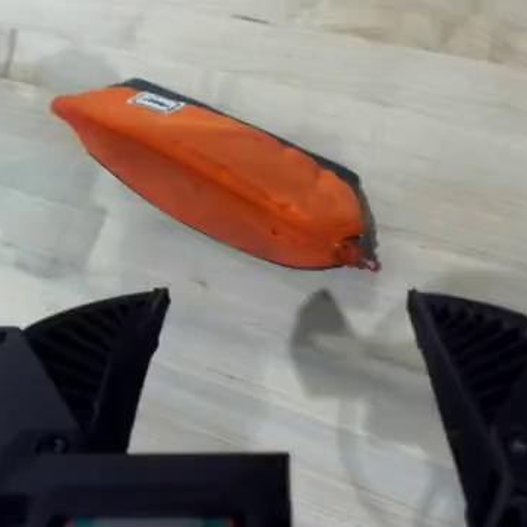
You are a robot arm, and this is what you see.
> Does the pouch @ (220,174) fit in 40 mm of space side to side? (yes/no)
no
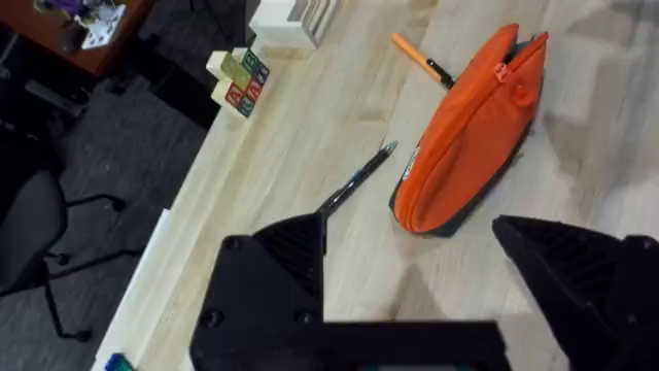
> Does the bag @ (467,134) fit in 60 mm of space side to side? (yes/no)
no
